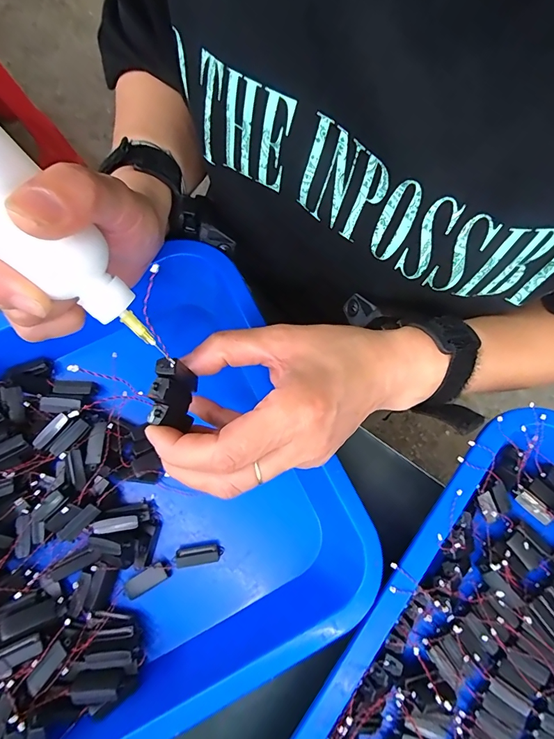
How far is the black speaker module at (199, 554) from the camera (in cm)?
26.7
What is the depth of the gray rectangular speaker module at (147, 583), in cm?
26.2
